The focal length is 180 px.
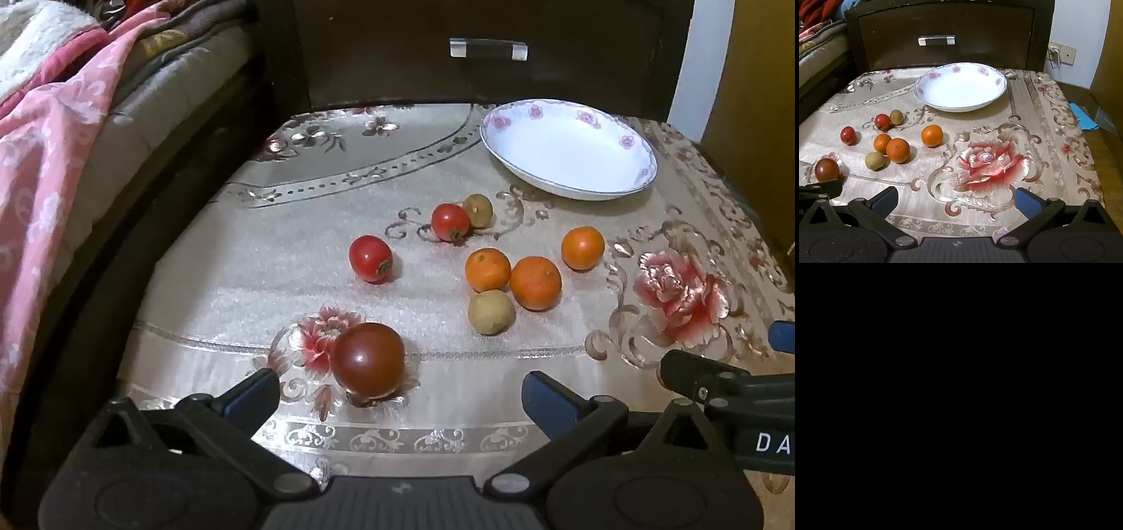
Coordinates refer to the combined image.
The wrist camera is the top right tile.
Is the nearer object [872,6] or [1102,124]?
[872,6]

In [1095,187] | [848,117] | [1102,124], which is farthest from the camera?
[1102,124]

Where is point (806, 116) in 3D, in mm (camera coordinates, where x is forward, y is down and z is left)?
(306, -46, 364)

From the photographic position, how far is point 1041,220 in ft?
0.211

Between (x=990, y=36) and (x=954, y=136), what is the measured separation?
10.55 inches

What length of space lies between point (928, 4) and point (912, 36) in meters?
0.095

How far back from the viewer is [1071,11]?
561 mm

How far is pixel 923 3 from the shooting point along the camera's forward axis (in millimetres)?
338

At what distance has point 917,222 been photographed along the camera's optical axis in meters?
0.180

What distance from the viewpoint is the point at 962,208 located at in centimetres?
19.1

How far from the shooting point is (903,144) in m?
0.238

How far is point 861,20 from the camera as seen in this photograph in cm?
36.3

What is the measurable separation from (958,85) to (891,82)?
18.0cm

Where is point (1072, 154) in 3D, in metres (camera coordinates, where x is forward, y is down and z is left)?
(0.233, 0.032, -0.169)

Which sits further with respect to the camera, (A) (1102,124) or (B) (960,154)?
(A) (1102,124)

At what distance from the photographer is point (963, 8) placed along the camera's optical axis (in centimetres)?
34.1

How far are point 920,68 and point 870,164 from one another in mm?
309
